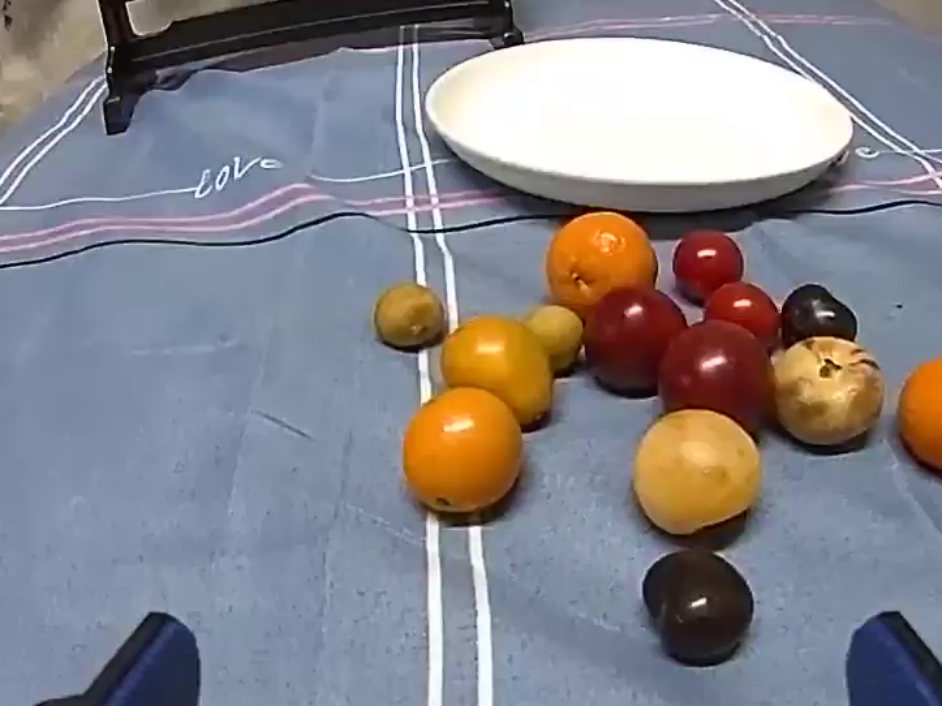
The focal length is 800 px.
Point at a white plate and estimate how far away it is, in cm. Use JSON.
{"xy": [602, 124], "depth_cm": 48.8}
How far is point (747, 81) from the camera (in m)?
0.513
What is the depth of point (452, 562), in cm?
23.6
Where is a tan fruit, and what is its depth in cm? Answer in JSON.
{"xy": [697, 464], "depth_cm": 22.6}
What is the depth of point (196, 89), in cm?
60.0
